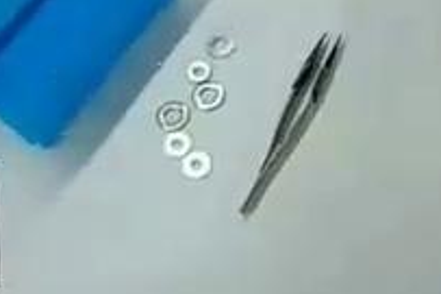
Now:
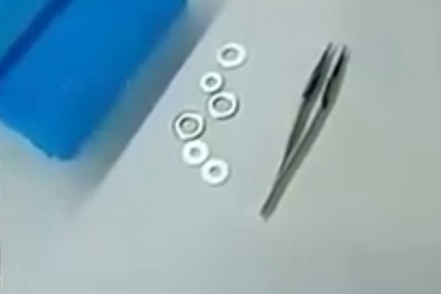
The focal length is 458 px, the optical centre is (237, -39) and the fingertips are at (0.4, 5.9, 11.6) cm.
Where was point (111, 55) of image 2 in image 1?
[95, 40]
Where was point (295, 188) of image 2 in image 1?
[280, 183]
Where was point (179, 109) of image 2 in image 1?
[164, 99]
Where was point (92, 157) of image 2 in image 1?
[73, 145]
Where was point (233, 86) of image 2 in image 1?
[221, 76]
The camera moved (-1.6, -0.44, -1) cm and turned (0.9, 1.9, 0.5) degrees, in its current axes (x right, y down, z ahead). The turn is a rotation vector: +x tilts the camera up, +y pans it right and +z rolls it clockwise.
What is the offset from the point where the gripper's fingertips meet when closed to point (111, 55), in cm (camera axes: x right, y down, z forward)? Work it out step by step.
In image 1: (95, 40)
Lens distortion: small
Corrected for the turn = (95, 40) rotated by (-0.9, -1.9, -0.5) degrees = (78, 50)
Parallax in x = 78 - 111 = -33 px
Pixels from centre = 78 - 237 = -159 px
Depth = (focal length * move right - pixels from centre * move ahead) / parallax = (458 * (-1.6) - (-159) * (-1)) / (-33) = (-732.8 - 159) / (-33) = -891.8 / (-33) = 27.0 cm
Right of the camera ≈ -7.7 cm
Down from the camera ≈ 5.8 cm
From the fingertips = (right, down, depth) - fingertips = (-7.7, 5.8, 27.0) - (0.4, 5.9, 11.6) = (-8.1, -0.1, 15.4) cm
Between the fingers? no
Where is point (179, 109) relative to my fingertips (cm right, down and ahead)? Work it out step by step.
In image 1: (164, 99)
Lens distortion: small
Corrected for the turn = (164, 99) rotated by (-0.9, -1.9, -0.5) degrees = (149, 108)
Parallax in x = 149 - 179 = -30 px
Pixels from centre = 149 - 237 = -88 px
Depth = (focal length * move right - pixels from centre * move ahead) / parallax = (458 * (-1.6) - (-88) * (-1)) / (-30) = (-732.8 - 88) / (-30) = -820.8 / (-30) = 27.4 cm
Right of the camera ≈ -3.6 cm
Down from the camera ≈ 9.2 cm
From the fingertips = (right, down, depth) - fingertips = (-3.6, 9.2, 27.4) - (0.4, 5.9, 11.6) = (-4.0, 3.3, 15.8) cm
Between the fingers? no
